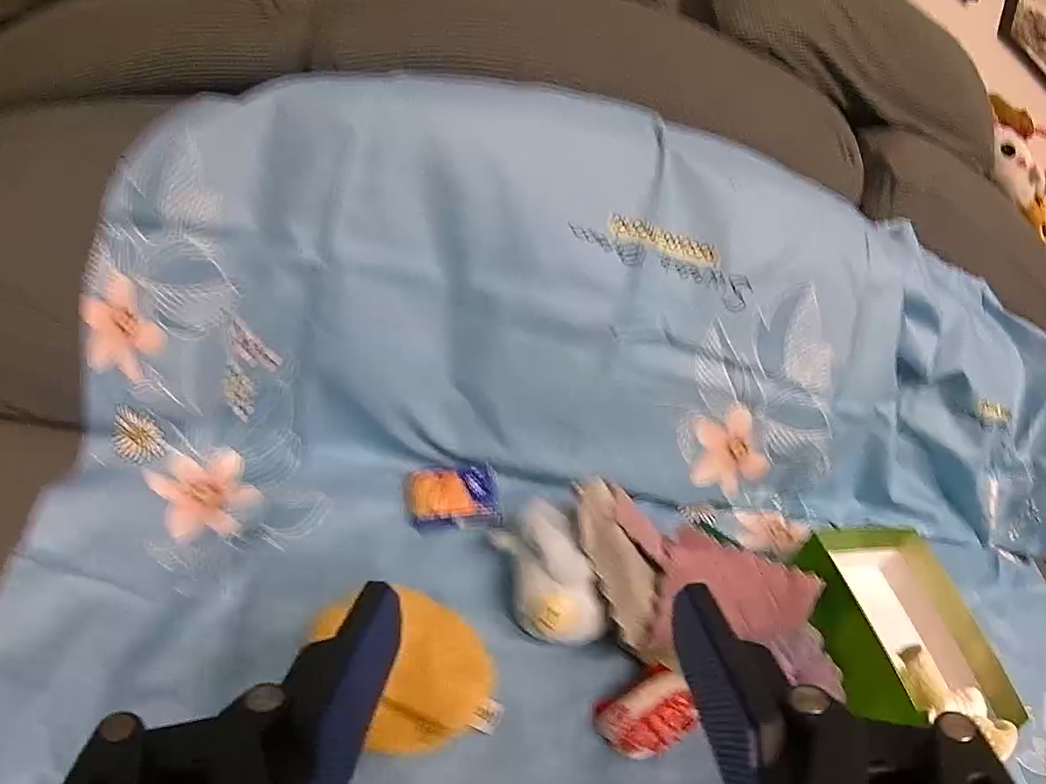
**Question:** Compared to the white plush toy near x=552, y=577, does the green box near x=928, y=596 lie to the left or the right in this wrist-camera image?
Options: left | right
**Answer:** right

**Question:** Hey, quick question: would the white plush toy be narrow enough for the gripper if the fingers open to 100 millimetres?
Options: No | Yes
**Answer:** Yes

